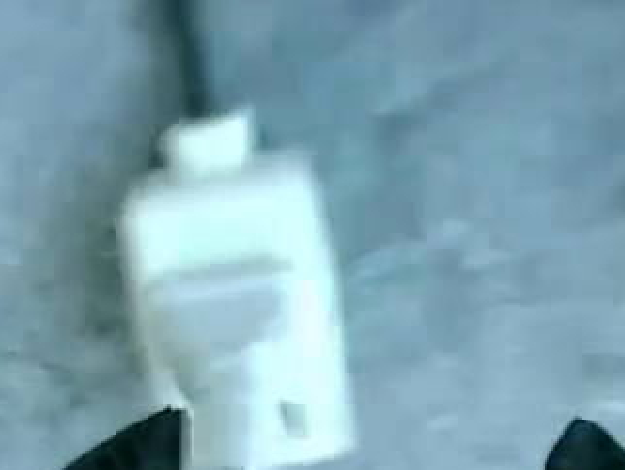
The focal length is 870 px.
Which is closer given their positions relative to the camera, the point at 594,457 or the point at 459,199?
the point at 594,457

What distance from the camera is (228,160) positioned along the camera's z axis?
0.129m

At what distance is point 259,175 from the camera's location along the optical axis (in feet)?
0.414

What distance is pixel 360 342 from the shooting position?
6.03 inches

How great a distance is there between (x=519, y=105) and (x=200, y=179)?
52mm

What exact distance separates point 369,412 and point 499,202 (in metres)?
0.044

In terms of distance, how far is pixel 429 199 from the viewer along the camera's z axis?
0.476 ft

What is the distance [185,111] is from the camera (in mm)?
137

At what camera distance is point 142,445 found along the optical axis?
0.379 ft

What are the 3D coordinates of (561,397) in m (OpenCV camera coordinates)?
(0.045, 0.029, 0.160)

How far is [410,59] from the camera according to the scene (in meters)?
0.137

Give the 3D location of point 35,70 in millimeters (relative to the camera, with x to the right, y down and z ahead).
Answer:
(-42, -25, 133)

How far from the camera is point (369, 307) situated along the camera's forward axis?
0.151 m

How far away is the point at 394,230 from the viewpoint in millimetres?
146

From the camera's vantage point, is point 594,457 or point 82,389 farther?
point 82,389

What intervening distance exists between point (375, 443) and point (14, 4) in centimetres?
9.7

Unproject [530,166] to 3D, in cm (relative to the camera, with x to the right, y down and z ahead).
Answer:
(3.5, -1.1, 14.4)

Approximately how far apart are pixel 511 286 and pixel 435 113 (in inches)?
1.32

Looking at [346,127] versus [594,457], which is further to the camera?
[346,127]

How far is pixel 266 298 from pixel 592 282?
6.0 centimetres
